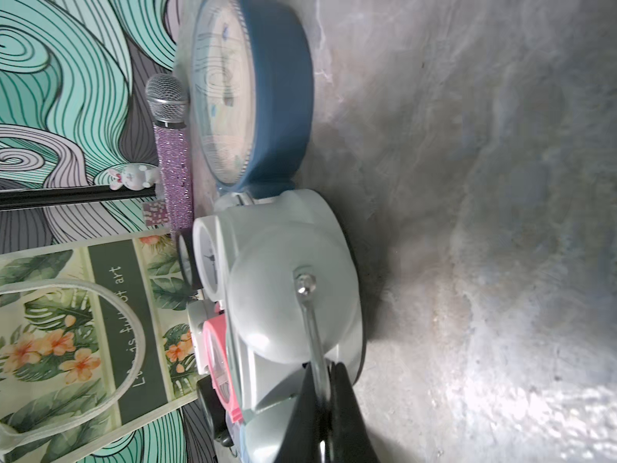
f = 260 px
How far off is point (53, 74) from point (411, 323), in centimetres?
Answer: 60 cm
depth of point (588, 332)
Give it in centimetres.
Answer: 8 cm
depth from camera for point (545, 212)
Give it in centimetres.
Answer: 8 cm
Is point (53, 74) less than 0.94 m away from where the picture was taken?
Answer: yes
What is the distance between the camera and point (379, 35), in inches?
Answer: 5 in
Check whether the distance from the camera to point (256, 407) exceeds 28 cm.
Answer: no
